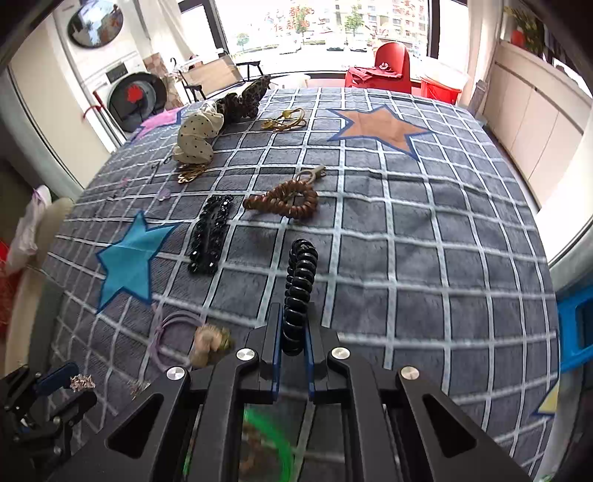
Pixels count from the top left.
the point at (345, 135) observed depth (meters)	0.241
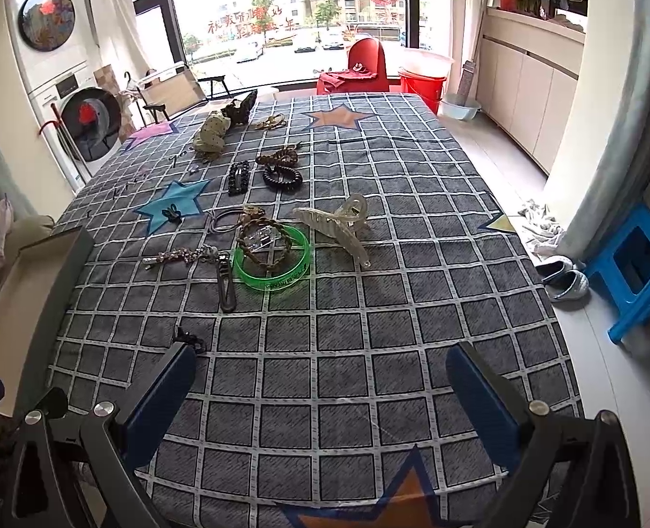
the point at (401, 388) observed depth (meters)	0.204
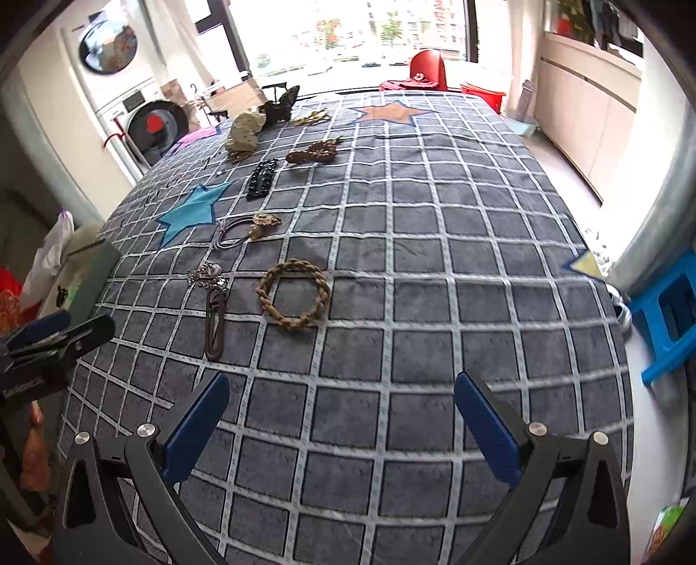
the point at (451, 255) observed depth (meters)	0.186
